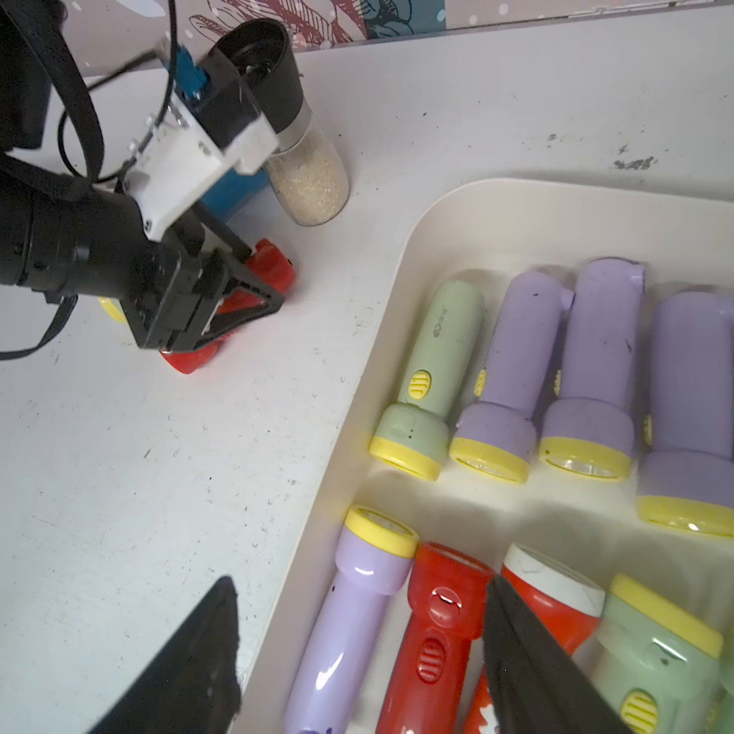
<question>Would the tray at 411,254 remain out ahead of the end effector after it moves 40 cm forward? (yes/no)</question>
<answer>no</answer>
<question>How far up or down in the gripper frame must the TCP shift to be aligned with the tray at 411,254?</question>
<answer>up: 3.1 cm</answer>
<question>Should the TCP slide left or right to align with the tray at 411,254?</question>
<answer>right</answer>
